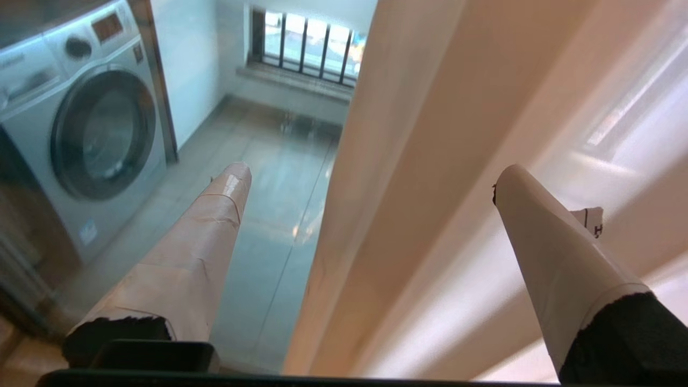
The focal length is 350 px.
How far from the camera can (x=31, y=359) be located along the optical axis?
42.26 inches
